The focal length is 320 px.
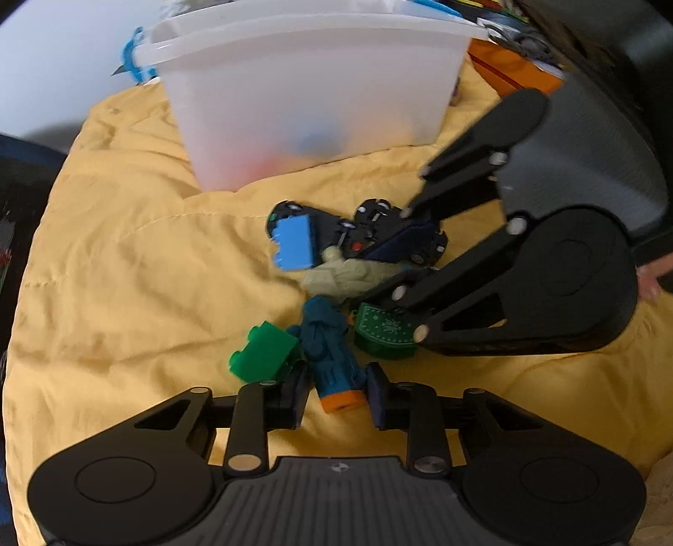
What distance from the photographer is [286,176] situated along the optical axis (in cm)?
22.5

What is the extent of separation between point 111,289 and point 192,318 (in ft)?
0.234

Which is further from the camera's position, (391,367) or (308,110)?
(308,110)

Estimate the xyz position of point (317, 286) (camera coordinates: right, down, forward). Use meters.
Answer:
(-0.010, 0.007, 0.166)

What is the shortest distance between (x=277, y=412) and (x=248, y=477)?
0.134 feet

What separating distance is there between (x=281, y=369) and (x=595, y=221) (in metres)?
0.133

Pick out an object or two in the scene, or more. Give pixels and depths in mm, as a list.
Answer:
- yellow cloth [126,261]: 187 mm
- green brick [263,351]: 133 mm
- blue brick [295,244]: 177 mm
- translucent white bin [303,92]: 186 mm
- orange box [514,71]: 346 mm

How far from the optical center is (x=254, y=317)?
0.170 m

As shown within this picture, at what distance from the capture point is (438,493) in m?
0.048

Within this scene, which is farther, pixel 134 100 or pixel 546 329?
pixel 134 100

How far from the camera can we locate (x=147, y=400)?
0.132 meters

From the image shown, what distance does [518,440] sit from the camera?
60 mm

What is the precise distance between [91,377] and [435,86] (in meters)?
0.323

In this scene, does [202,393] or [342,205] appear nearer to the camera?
[202,393]

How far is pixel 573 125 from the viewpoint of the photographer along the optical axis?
0.272ft

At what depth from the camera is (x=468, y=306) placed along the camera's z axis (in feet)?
0.332

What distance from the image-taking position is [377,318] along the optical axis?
154 millimetres

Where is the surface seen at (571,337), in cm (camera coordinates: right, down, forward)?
(6.6, 1.6, 6.9)
